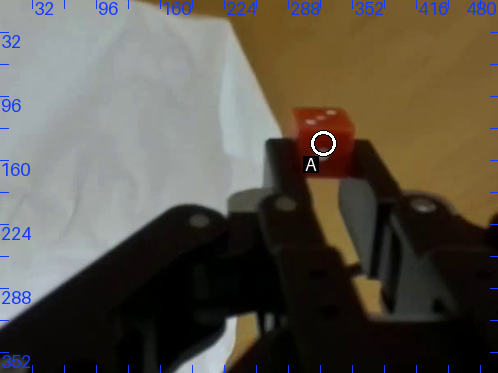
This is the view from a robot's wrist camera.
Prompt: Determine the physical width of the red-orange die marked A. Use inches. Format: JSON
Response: {"result_in": 0.6}

